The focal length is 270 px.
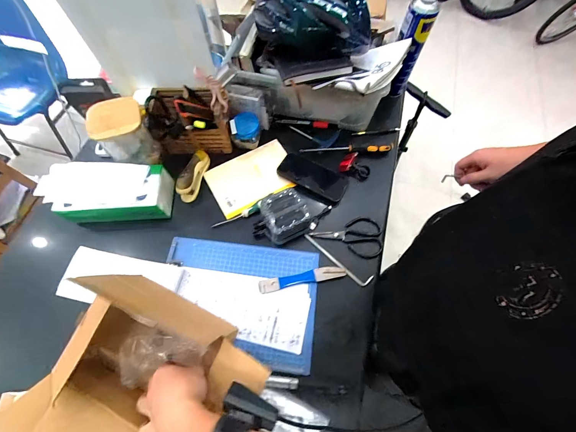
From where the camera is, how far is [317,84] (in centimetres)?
56.0

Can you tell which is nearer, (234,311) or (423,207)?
(234,311)

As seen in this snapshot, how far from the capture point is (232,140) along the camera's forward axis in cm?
64.7

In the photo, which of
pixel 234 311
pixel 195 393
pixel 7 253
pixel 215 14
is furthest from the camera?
pixel 7 253

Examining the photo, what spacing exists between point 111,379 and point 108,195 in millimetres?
340

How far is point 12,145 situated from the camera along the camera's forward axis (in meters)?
1.761

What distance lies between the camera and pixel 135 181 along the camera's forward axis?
22.21 inches

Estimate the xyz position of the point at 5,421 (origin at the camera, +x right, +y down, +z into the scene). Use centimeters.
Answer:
(-36.7, 26.7, 35.0)

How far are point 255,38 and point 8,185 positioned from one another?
65.66 inches

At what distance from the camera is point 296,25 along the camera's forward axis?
0.541 metres

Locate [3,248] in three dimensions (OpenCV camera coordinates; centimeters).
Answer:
(-155.1, 17.9, 146.9)

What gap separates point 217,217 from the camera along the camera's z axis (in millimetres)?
608

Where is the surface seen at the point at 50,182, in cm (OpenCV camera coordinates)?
(-48.9, -7.0, 55.4)

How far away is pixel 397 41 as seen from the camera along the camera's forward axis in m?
0.639

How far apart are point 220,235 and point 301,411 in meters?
0.358

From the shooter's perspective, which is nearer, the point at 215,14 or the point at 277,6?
the point at 277,6

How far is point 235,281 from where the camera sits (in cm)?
54.8

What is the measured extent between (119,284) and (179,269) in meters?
0.135

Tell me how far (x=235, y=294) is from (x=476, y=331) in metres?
0.434

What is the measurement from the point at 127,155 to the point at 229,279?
33.7cm

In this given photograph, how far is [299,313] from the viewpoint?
20.48 inches

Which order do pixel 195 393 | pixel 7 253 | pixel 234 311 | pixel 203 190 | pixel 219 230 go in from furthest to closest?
pixel 7 253 → pixel 203 190 → pixel 219 230 → pixel 234 311 → pixel 195 393

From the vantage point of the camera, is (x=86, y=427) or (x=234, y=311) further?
(x=234, y=311)
